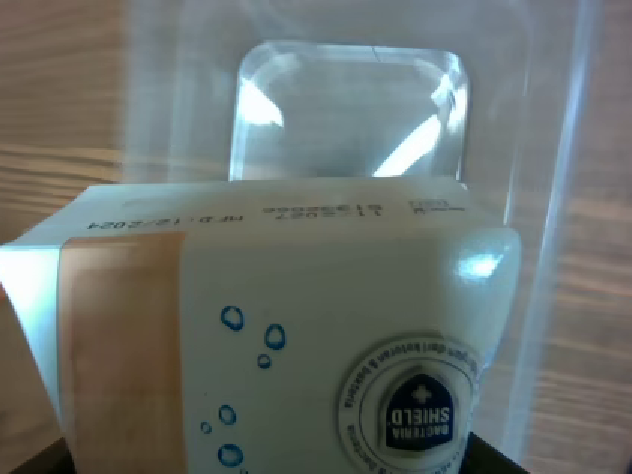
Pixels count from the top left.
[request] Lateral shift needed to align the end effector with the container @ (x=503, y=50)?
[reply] 11.0cm right, more or less.
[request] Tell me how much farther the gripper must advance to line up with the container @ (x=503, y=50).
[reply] Something like 17.5cm.
